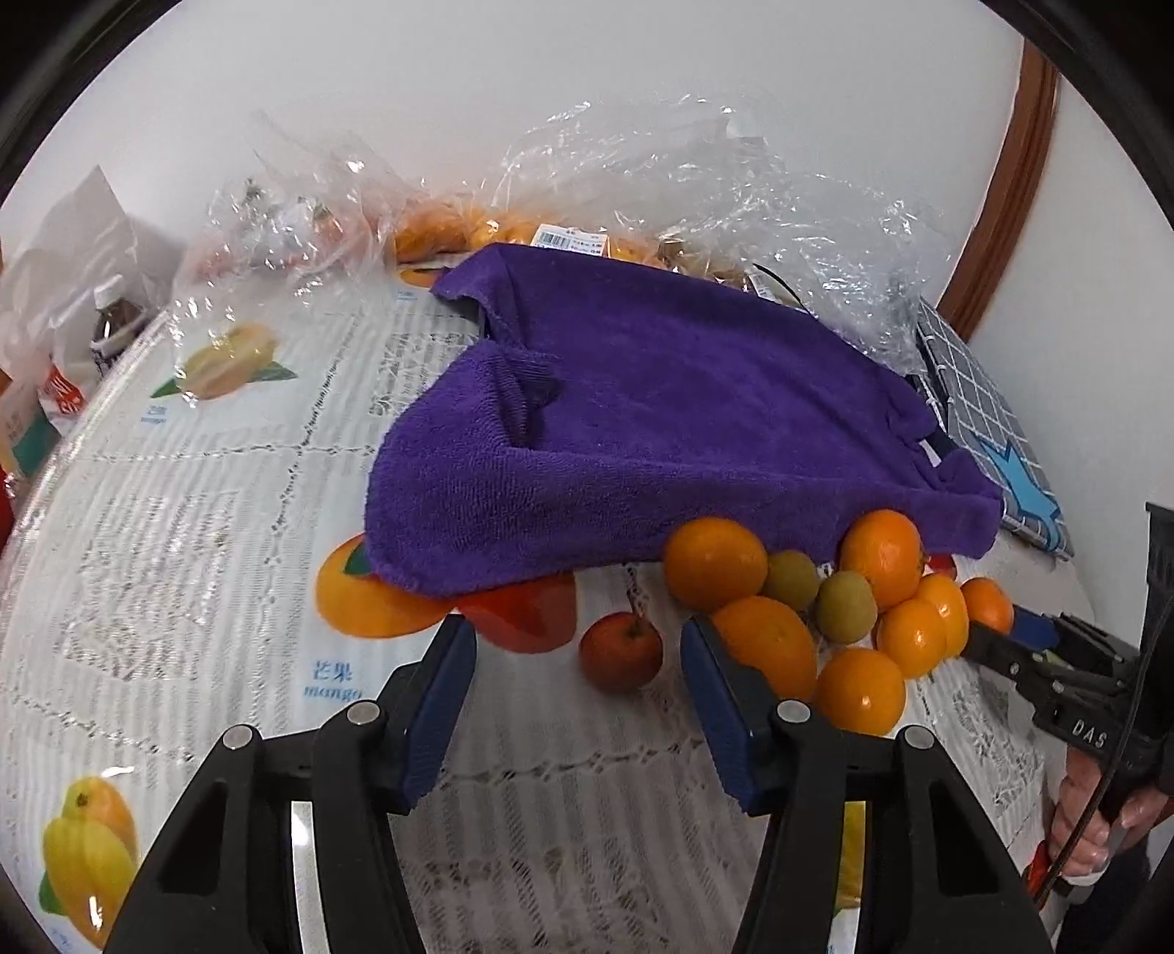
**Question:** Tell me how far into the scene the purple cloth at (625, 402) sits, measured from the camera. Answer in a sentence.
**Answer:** The camera sees the purple cloth at (625, 402) at a depth of 21.4 cm.

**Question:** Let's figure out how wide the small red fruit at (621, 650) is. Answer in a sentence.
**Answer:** The span of the small red fruit at (621, 650) from edge to edge is 2.4 cm.

